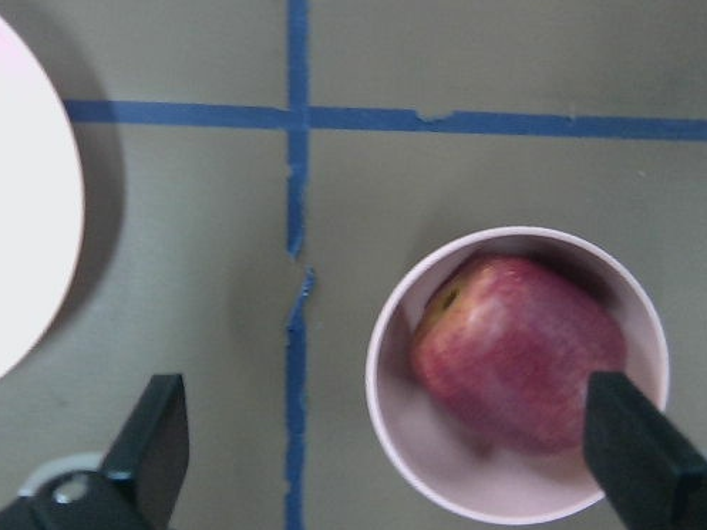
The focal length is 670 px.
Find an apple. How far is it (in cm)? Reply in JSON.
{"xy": [512, 338], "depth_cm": 25.9}
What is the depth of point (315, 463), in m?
0.318
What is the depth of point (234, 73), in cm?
29.9
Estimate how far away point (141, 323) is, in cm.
30.8
